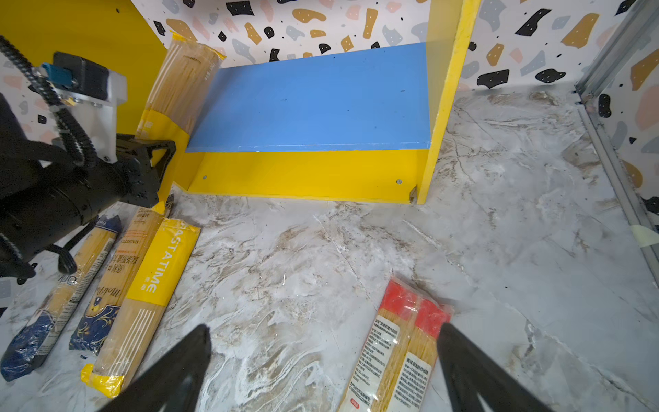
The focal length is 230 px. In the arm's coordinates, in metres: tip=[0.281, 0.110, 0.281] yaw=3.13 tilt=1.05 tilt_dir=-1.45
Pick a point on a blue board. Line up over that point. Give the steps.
Blue board: pixel (346, 100)
Going straight down, the gripper lands at: (366, 352)
Gap right in the image ≈ 0.013 m (measured parallel to the ground, though from here the point appears left of the landing spot)
Gap up in the image ≈ 0.299 m
Image right, in the arm's axes = (cos(yaw), sin(yaw)) = (cos(3.13), sin(3.13)) = (-1.000, 0.012)
Image up, in the arm's axes = (-sin(yaw), cos(yaw)) = (-0.012, -1.000)
Move = gap right * image right + gap up * image up = 0.013 * (-1.000, 0.012) + 0.299 * (-0.012, -1.000) = (-0.017, -0.299) m
Goal = tip + move = (0.281, 0.110) + (-0.017, -0.299) = (0.264, -0.189) m
Length of the move = sqrt((-0.017)^2 + (-0.299)^2) = 0.299 m
Lined up to begin with (within 0.02 m)? 0.299 >= 0.02, so no
